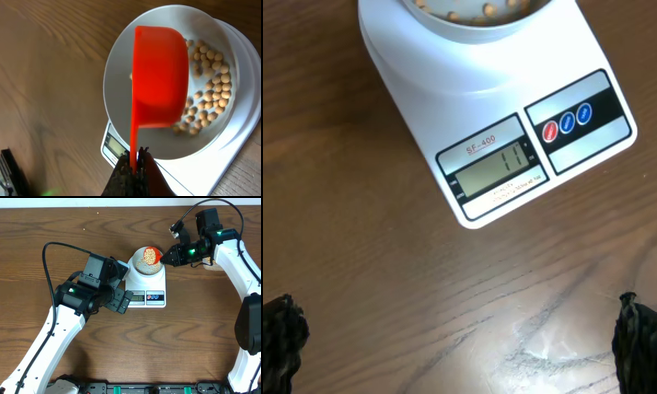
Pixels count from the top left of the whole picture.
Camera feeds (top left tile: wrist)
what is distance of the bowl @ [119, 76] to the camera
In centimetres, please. Roughly 19.5 cm
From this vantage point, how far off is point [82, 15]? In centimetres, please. Roughly 35.6 cm
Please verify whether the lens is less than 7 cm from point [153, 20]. No
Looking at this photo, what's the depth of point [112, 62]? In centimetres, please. Roughly 18.7 cm
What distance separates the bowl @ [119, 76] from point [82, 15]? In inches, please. Roughly 8.7 in
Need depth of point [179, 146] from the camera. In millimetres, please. Roughly 160 mm
